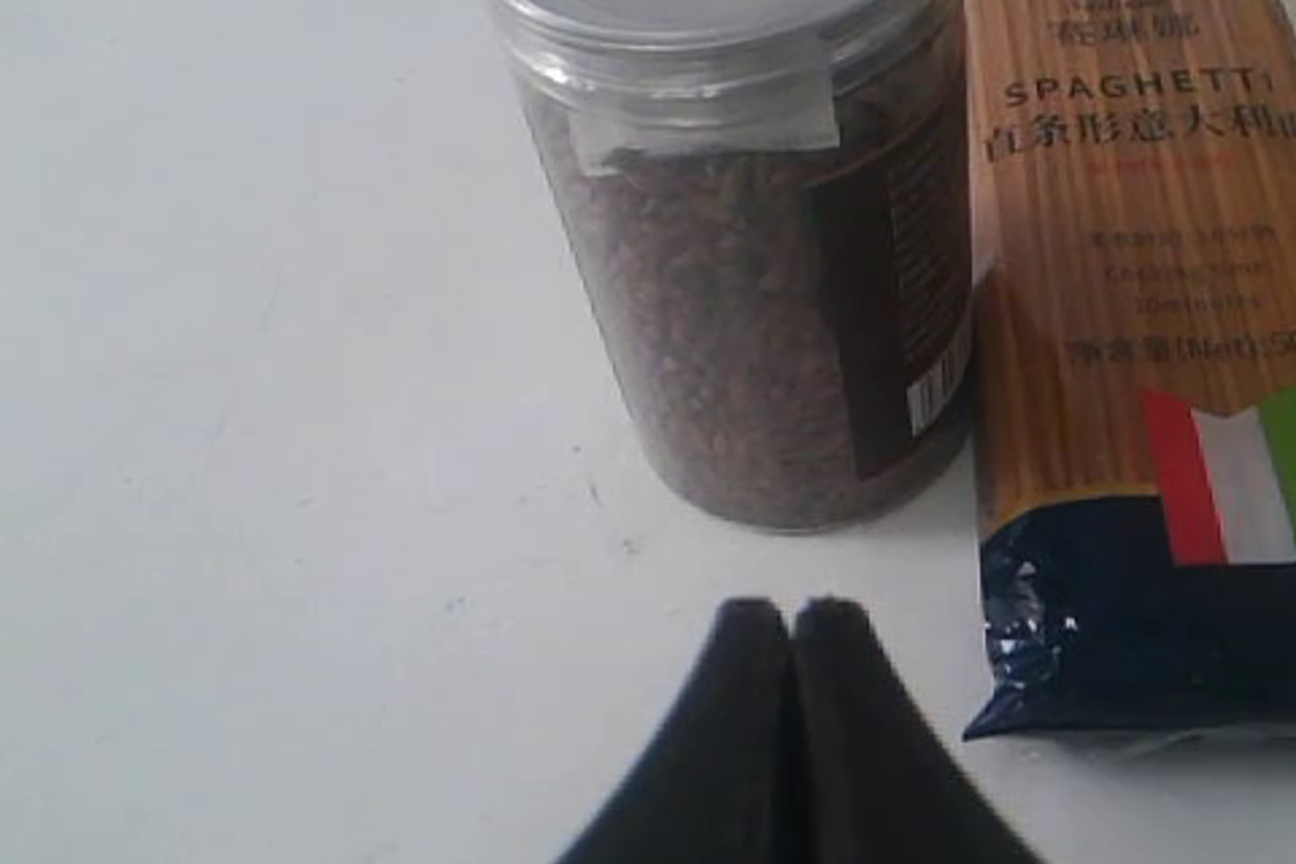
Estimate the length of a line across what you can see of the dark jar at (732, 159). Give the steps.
Real size ~ 6.8 cm
Edge pixels: (560, 217), (967, 81)
Size in pixels = sqrt((967 - 560)**2 + (217 - 81)**2) = 429 px
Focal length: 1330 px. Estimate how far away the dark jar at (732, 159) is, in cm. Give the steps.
Distance = focal length * real size / size in pixels = 1330 * 6.8 / 429 = 21.1 cm
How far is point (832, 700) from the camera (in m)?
0.10
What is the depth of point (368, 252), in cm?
33.6
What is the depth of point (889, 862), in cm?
7.6
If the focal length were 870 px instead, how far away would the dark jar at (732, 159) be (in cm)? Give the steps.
Distance = focal length * real size / size in pixels = 870 * 6.8 / 429 = 13.8 cm
